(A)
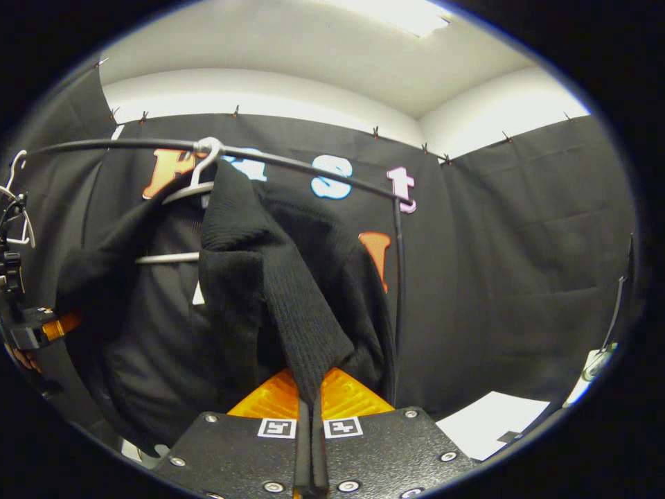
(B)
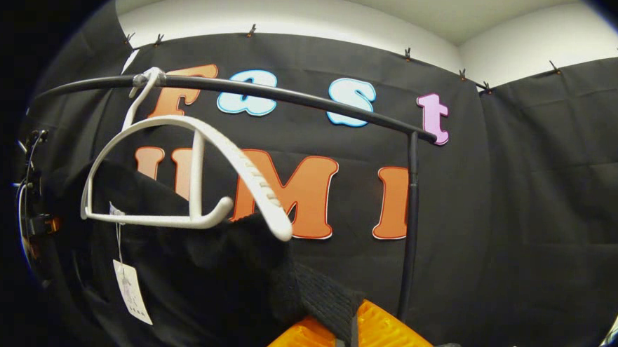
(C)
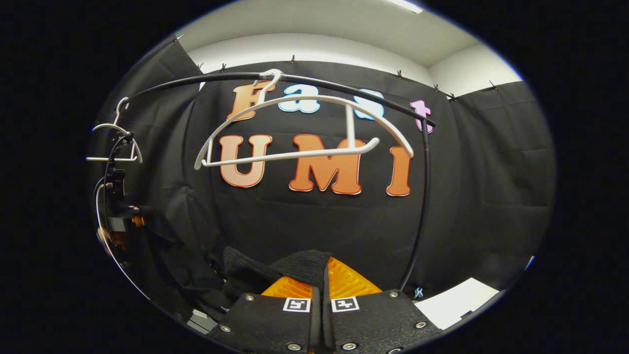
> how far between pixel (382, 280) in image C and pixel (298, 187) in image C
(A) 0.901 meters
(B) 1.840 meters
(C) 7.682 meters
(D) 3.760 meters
(A)
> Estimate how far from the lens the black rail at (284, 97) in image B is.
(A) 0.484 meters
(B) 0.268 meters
(B)
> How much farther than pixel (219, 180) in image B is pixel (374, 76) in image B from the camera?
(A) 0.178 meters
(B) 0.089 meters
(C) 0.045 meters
(A)
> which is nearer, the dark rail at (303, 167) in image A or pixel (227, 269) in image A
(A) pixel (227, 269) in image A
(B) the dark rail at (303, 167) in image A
(A)
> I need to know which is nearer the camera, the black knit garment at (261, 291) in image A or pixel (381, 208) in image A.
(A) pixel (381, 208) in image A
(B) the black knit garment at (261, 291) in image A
(B)
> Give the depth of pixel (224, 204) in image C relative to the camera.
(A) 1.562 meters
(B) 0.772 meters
(B)
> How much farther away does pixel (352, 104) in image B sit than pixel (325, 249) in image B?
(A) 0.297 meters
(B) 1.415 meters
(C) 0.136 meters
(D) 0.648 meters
(C)
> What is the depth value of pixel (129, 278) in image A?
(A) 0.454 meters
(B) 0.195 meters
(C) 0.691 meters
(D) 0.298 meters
(B)
